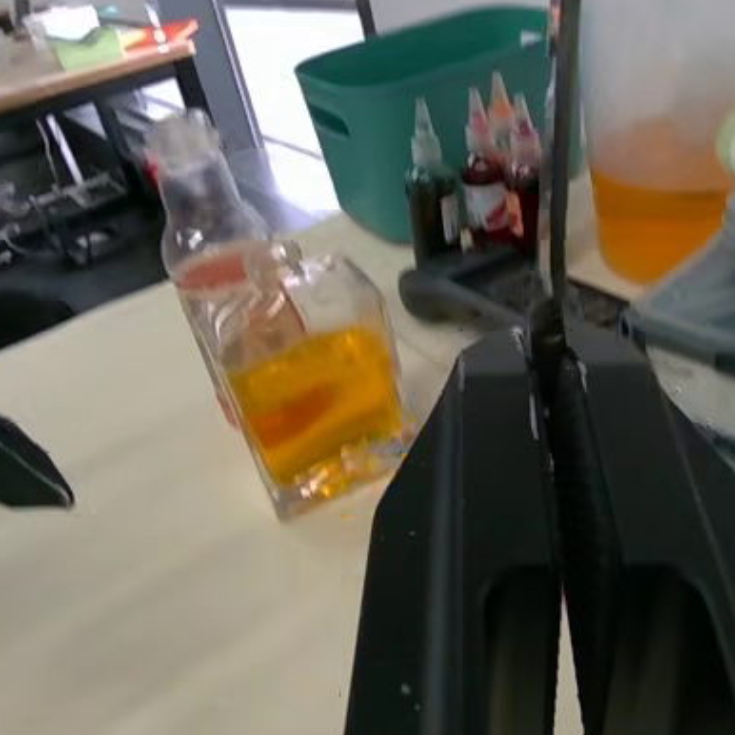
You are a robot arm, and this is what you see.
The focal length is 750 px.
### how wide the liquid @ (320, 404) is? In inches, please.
I'd put it at 3.1 in.

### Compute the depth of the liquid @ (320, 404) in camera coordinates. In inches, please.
It's 15.3 in away.

